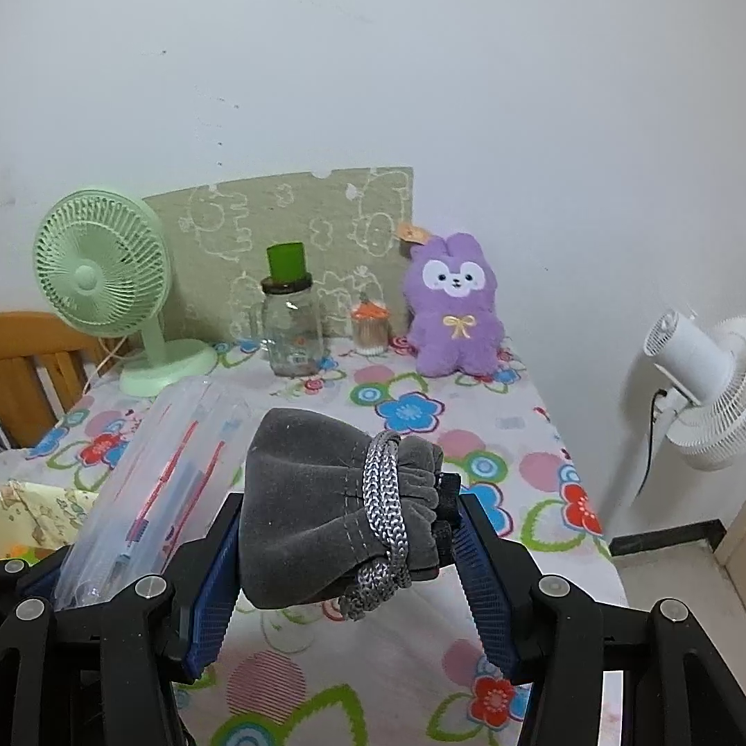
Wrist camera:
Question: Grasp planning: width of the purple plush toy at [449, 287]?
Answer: ~12.0 centimeters

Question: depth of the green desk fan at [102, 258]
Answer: ~45.2 centimeters

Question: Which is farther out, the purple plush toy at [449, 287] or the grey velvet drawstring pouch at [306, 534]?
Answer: The purple plush toy

